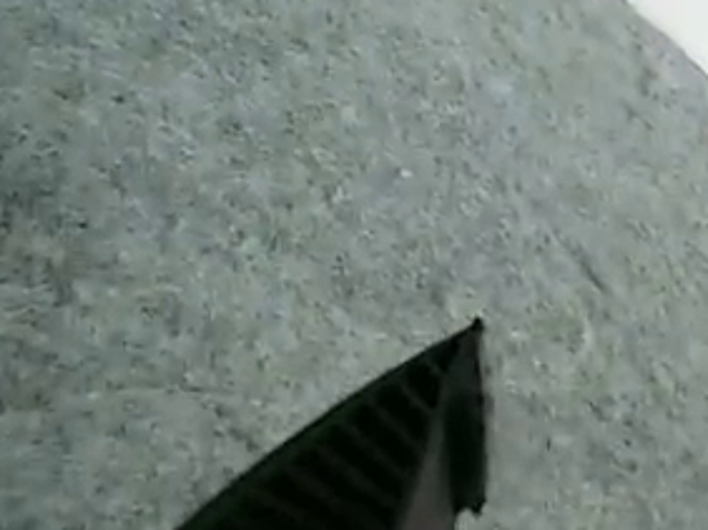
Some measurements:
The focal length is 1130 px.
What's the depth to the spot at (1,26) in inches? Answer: about 9.9 inches
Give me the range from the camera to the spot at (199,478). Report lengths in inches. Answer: about 8.9 inches
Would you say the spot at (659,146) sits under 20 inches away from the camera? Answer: yes
